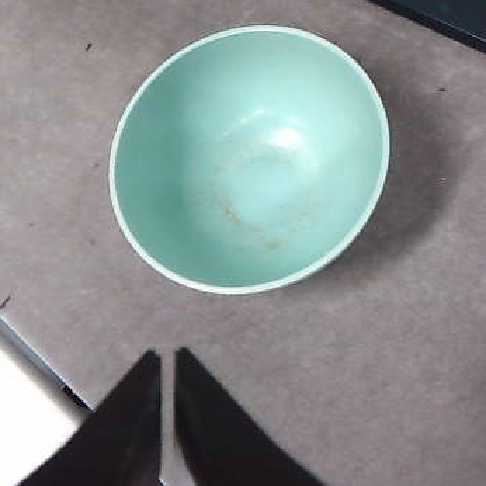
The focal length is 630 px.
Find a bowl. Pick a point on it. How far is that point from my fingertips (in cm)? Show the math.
Where the fingertips would meet: at (169, 370), depth ≈ 12.3 cm
Bowl: at (252, 143), depth ≈ 31.8 cm
Ahead = object depth − fingertip depth = 31.8 − 12.3 = 19.5 cm
Right of the fingertips ≈ 4.3 cm
Down from the fingertips ≈ -6.7 cm
Straight-line distance = √(ahead² + right² + down²) = √(19.5² + 4.3² + (-6.7)²) = 21.1 cm
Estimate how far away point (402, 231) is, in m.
0.290
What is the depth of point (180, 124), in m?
0.314
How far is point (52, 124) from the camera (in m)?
0.372
